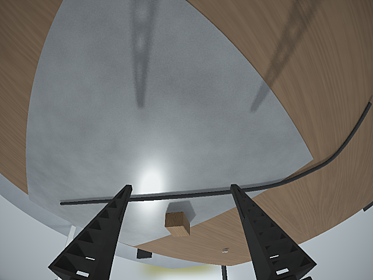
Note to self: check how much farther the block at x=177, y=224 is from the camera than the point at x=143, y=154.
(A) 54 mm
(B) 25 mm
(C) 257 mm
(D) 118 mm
A
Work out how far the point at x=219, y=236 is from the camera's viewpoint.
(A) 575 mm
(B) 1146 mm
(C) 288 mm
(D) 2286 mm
C
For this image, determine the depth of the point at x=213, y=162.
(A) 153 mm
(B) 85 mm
A
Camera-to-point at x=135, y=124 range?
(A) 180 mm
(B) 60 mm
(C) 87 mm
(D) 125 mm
D
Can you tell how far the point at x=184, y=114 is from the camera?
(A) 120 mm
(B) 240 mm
A
